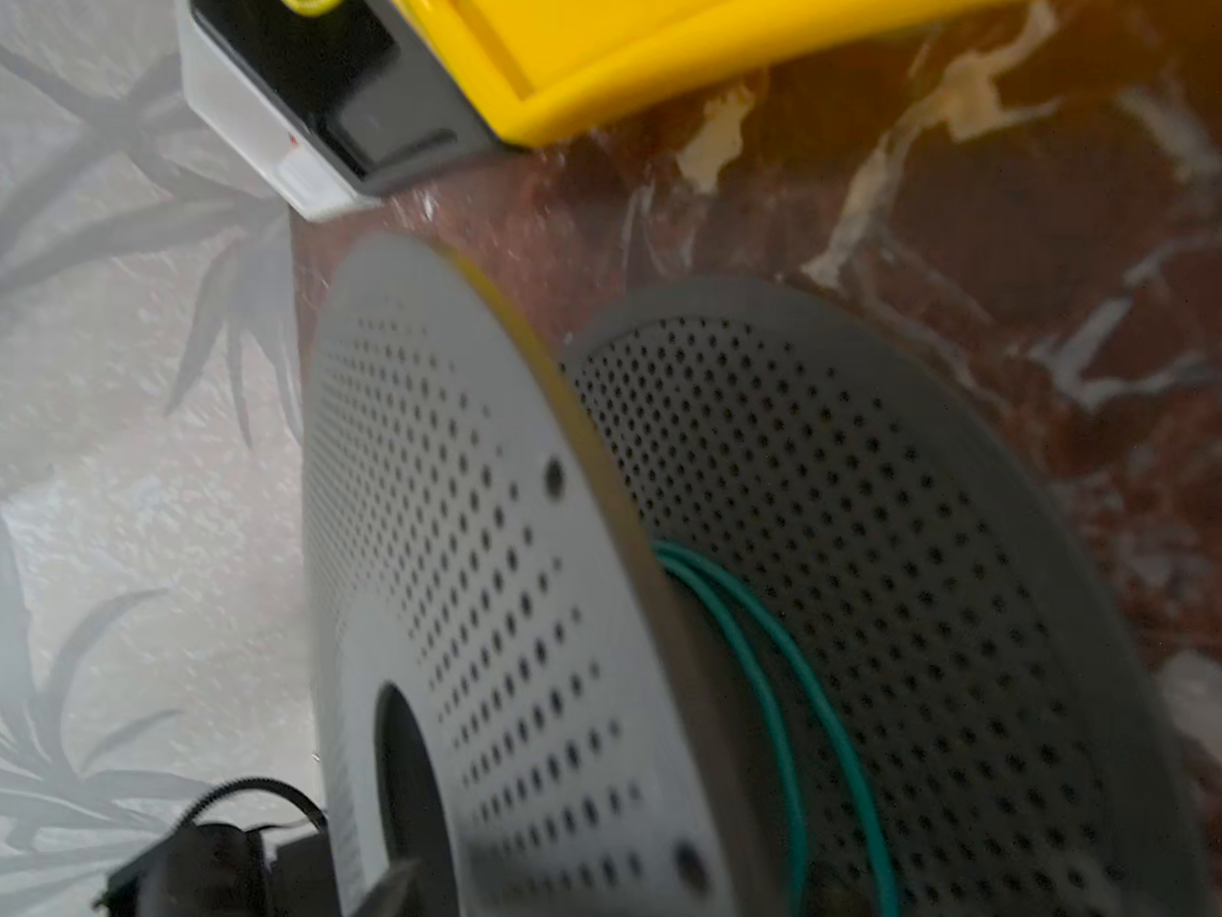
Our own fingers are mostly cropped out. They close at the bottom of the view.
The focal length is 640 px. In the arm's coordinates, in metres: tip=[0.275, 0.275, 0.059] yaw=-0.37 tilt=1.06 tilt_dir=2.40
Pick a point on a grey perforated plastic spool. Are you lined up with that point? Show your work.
Grey perforated plastic spool: pixel (806, 459)
Where the gripper would land if lowered vertically: (788, 803)
Offset right in the image ≈ -0.003 m
Offset up in the image ≈ 0.057 m
Image right, in the arm's axes = (cos(yaw), sin(yaw)) = (cos(-0.37), sin(-0.37)) = (0.932, -0.362)
Image up, in the arm's axes = (-sin(yaw), cos(yaw)) = (0.362, 0.932)
Move = offset right * image right + offset up * image up = -0.003 * (0.932, -0.362) + 0.057 * (0.362, 0.932) = (0.018, 0.054) m
Goal = tip + move = (0.275, 0.275) + (0.018, 0.054) = (0.293, 0.329) m
Length of the move = sqrt(0.018^2 + 0.054^2) = 0.057 m
Lined up (within 0.02 m)? 0.057 >= 0.02, so no
